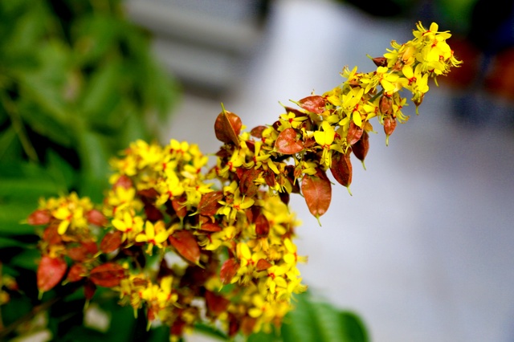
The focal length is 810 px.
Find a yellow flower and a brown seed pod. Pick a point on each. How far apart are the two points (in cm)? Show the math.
Yellow flower: at (326, 142), depth ≈ 34.1 cm
Brown seed pod: at (361, 147), depth ≈ 35.5 cm
Gap across the image ≈ 1.7 cm
Depth gap = 35.5 - 34.1 = 1.4 cm
Straight-line distance = sqrt(gap across the image^2 + depth gap^2) = sqrt(1.7^2 + 1.4^2) = 2.2 cm
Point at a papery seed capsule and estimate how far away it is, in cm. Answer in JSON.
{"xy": [342, 168], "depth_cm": 35.0}
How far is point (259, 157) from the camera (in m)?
0.351
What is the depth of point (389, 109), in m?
0.344
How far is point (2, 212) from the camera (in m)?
0.444
